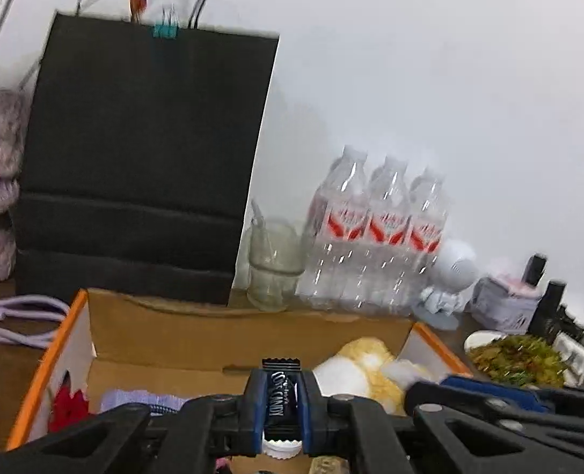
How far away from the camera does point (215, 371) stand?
36.0cm

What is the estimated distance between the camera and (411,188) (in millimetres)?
576

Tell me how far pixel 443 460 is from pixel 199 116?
0.39m

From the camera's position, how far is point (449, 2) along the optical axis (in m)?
0.50

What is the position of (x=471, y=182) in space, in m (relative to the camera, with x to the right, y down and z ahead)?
(0.290, -0.094, 0.604)

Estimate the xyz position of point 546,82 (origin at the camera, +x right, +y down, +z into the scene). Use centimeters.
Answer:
(45.1, -28.9, 57.4)

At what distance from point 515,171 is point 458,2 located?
301 mm

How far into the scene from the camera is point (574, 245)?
70.1cm

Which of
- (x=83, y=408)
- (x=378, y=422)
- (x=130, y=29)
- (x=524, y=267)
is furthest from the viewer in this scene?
(x=524, y=267)

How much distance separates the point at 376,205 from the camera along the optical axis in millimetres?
536

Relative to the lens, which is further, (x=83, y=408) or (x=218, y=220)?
(x=218, y=220)

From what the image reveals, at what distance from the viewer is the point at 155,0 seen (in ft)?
1.42

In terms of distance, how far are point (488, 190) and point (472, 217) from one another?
5.5 centimetres

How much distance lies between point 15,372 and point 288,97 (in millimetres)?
449

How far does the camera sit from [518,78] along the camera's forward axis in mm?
563

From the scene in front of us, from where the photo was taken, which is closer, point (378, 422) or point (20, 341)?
point (378, 422)

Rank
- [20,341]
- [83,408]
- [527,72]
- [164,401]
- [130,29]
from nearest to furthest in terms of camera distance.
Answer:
1. [83,408]
2. [164,401]
3. [20,341]
4. [130,29]
5. [527,72]

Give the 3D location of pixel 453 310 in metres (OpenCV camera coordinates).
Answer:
(0.266, 0.115, 0.612)

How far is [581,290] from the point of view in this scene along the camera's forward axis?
75.1 cm

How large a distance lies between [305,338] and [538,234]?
0.56 meters

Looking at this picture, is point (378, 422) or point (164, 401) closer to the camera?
point (378, 422)

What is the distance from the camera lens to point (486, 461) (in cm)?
6.1

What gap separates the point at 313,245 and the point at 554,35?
23.49 inches
